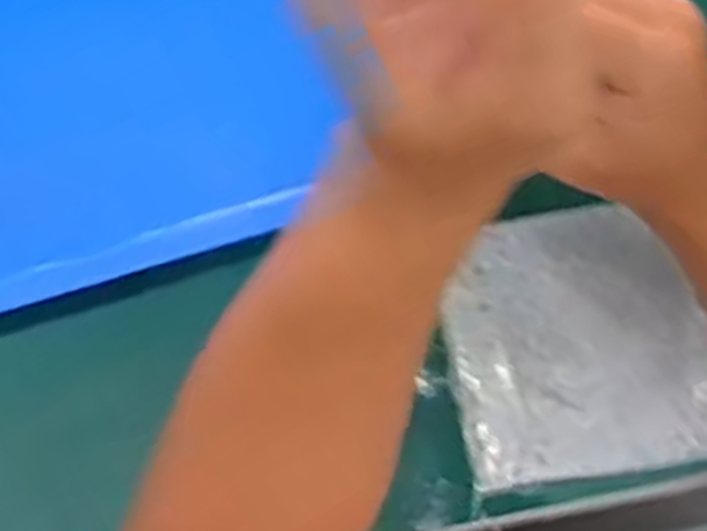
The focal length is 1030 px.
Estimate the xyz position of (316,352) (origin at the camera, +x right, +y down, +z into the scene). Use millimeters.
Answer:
(-12, 27, 330)

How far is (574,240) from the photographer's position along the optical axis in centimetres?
51.3

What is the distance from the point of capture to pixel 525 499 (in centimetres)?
48.8

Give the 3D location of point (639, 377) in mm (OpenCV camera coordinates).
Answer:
(132, 51, 500)

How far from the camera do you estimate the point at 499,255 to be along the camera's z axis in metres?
0.511

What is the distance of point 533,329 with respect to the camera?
50.2 centimetres

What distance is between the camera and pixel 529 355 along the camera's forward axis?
1.642 feet

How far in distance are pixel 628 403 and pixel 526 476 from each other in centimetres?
5.8

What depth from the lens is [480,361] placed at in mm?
501

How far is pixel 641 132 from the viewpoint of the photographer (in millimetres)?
408

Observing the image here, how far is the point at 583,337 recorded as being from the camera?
501 millimetres

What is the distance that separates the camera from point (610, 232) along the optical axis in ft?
1.695

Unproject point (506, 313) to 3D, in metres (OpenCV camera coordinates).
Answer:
(0.072, 0.022, 0.505)
